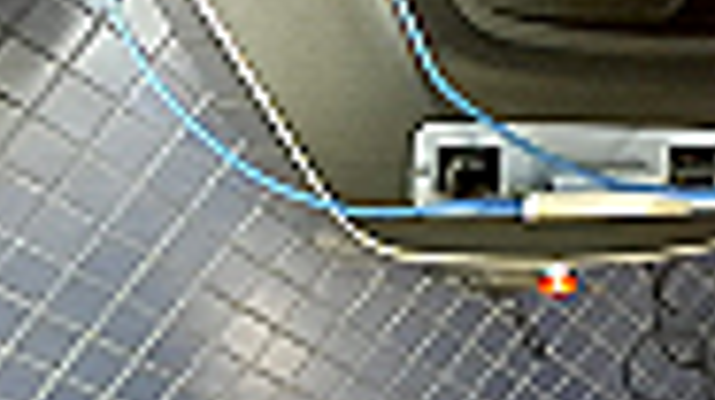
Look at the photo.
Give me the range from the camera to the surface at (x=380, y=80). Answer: 38.2 cm
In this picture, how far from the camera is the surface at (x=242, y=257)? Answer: 75.6 cm
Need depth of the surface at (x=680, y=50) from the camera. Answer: 38.2 cm
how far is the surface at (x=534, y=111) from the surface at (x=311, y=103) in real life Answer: 12.9 cm
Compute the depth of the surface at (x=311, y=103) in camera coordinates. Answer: 37.8 cm
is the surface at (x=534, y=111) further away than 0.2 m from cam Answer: yep
